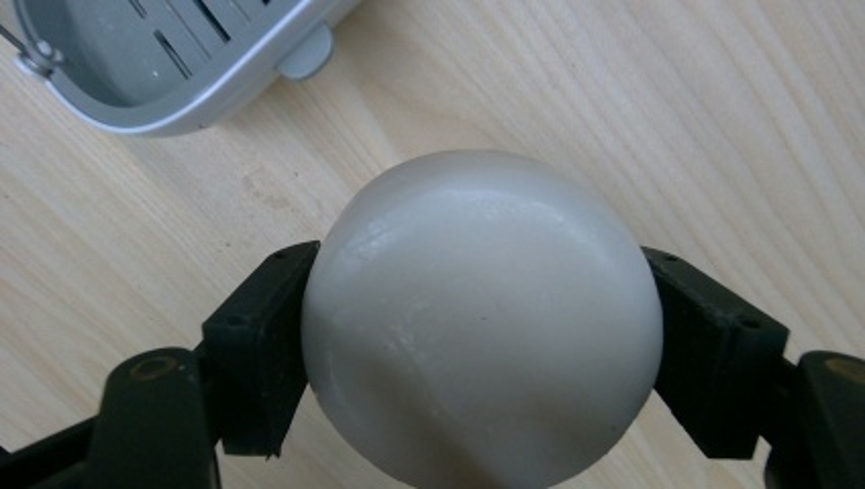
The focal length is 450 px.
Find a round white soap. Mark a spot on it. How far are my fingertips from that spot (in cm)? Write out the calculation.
Where the fingertips would meet: pixel (466, 270), depth ~ 11.2 cm
Round white soap: pixel (484, 335), depth ~ 7.0 cm
Ahead = object depth - fingertip depth = 7.0 - 11.2 = -4.2 cm
Right of the fingertips ~ 0.0 cm
Down from the fingertips ~ 0.8 cm
Total distance = sqrt(ahead**2 + right**2 + down**2) = sqrt((-4.2)**2 + 0.0**2 + 0.8**2) = 4.3 cm
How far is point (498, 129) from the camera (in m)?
0.178
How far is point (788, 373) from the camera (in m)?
0.067
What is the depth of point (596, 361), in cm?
7.1
